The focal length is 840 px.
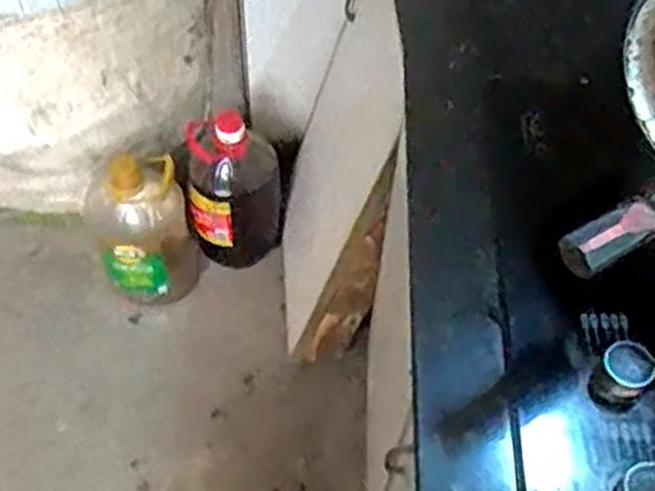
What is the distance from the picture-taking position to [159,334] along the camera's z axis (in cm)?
153.5

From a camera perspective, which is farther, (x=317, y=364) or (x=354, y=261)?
(x=317, y=364)

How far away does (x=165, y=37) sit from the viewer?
130.2 centimetres

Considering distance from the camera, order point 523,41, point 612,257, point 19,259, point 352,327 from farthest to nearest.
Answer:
point 19,259, point 352,327, point 523,41, point 612,257

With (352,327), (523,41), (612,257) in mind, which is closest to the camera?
(612,257)

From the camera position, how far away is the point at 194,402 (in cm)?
147.2

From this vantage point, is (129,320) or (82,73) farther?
(129,320)

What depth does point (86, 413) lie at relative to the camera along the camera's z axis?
4.844 ft

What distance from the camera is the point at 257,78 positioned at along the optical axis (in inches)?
58.86

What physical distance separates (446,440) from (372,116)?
0.849 m

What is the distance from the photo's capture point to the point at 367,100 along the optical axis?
1.404 metres

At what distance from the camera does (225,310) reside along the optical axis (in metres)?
1.554

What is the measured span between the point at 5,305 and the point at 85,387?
218mm

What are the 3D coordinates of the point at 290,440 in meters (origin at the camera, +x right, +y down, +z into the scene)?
(-0.064, 0.331, 1.421)

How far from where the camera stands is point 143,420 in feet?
4.791

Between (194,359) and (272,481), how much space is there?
0.266 meters

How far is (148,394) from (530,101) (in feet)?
3.053

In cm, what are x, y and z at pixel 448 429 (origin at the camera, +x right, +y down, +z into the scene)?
(9.3, 14.3, 65.5)

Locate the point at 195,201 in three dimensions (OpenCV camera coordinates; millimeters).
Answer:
(-230, -76, 1444)

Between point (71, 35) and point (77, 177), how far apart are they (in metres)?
0.383

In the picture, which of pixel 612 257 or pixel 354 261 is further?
pixel 354 261

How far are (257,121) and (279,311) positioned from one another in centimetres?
35.7

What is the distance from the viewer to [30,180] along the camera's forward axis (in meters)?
1.497
